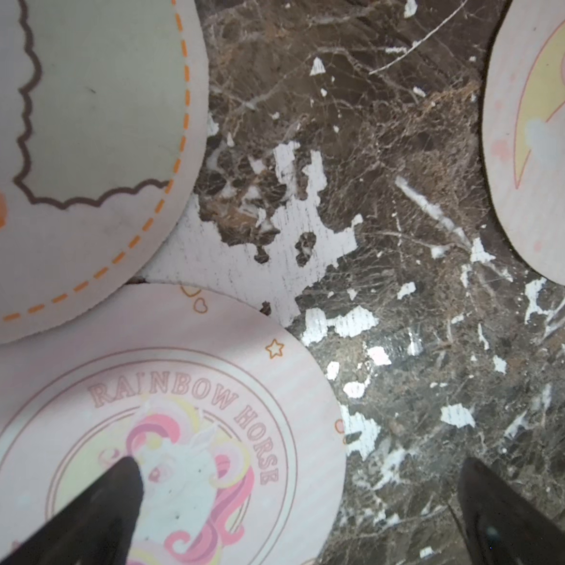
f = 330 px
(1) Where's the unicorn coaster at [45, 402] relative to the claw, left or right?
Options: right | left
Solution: left
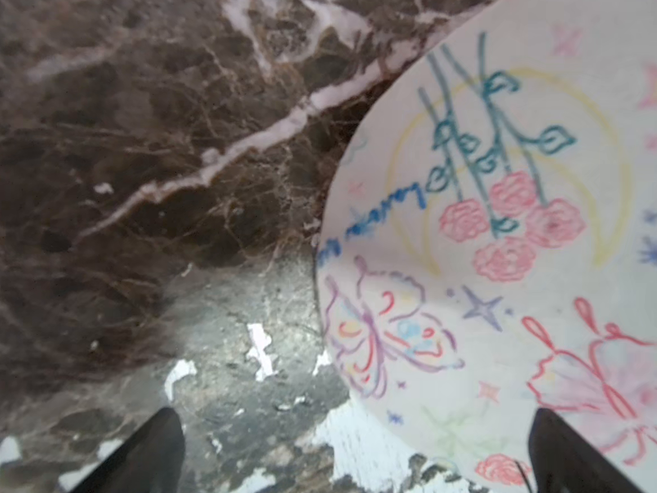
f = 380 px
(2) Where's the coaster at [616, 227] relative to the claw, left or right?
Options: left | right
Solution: right
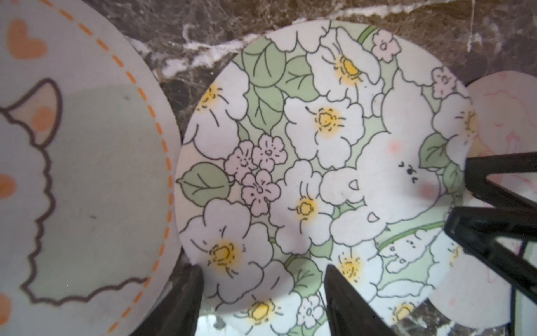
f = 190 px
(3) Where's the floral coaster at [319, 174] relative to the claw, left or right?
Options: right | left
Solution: right
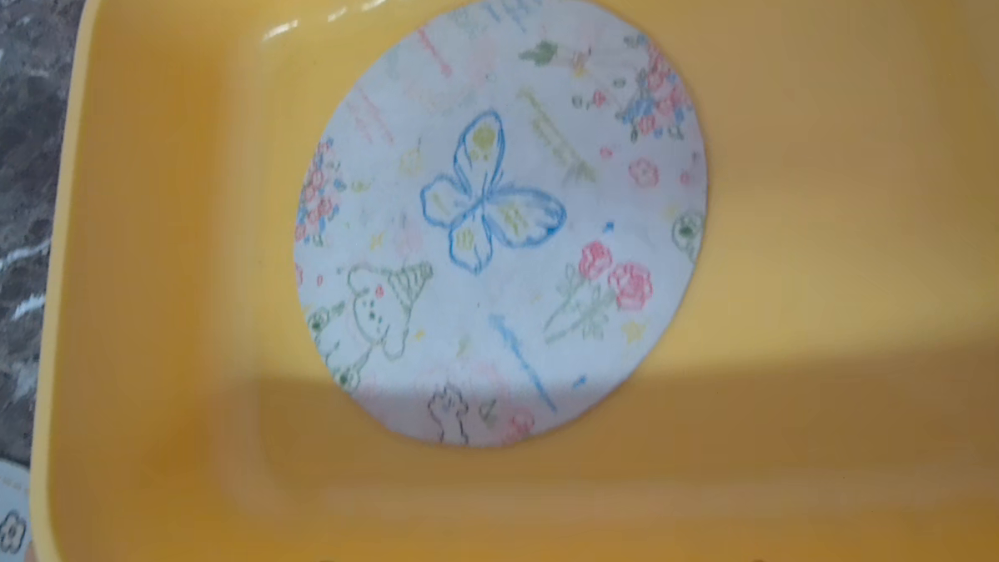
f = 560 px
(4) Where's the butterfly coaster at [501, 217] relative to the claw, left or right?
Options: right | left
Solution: left
